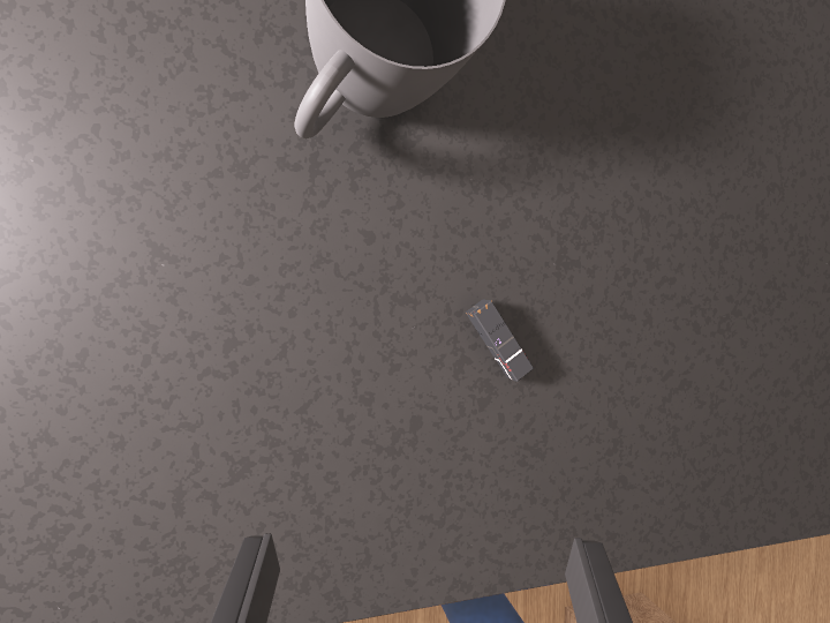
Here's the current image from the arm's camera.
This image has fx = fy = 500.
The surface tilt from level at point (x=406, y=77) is 89°.
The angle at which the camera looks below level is 75°.
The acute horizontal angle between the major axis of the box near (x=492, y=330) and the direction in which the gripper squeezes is 56°.
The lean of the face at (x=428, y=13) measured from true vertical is 10°.
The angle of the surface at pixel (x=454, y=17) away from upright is 6°.
